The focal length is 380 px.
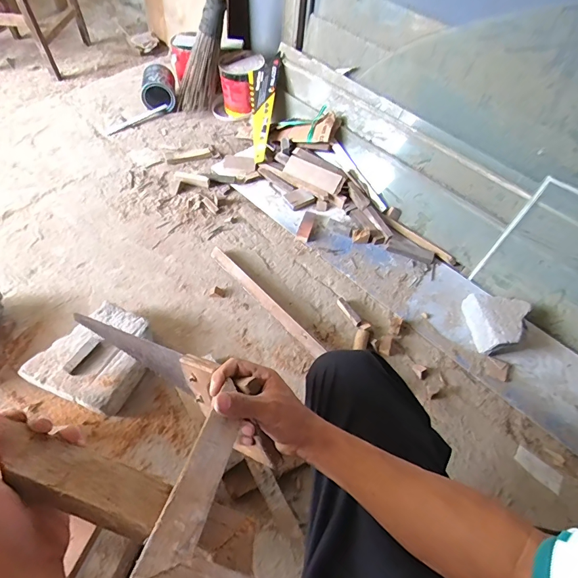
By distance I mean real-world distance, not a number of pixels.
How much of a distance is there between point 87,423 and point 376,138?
1.01m

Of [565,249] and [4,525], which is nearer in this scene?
[4,525]

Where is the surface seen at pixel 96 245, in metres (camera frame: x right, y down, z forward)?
(-0.498, -0.112, 0.984)

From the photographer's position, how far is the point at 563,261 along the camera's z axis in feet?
3.03

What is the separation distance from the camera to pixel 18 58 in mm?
1558

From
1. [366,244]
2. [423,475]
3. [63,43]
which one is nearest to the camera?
[423,475]

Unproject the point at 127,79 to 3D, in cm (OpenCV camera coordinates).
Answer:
(-60.7, -78.8, 142.9)

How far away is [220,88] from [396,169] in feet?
2.19

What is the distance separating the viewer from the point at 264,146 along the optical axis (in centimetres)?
116.1

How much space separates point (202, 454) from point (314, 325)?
1.929 feet

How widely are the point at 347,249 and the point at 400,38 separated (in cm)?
55.9

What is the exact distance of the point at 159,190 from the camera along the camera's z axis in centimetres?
110.8

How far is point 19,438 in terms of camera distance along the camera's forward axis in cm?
29.0

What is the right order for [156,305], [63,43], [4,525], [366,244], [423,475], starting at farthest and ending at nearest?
[63,43] → [366,244] → [156,305] → [423,475] → [4,525]

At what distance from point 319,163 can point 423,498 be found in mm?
957

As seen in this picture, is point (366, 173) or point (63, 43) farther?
point (63, 43)

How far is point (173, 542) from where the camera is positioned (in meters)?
0.26

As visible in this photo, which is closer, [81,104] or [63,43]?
[81,104]

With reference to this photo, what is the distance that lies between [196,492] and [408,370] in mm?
668

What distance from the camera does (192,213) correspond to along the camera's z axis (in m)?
1.07

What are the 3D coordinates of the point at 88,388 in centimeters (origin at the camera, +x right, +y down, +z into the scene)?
(-37.7, 18.8, 71.6)

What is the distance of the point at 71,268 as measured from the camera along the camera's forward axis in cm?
93.9

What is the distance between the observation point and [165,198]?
109.4 cm
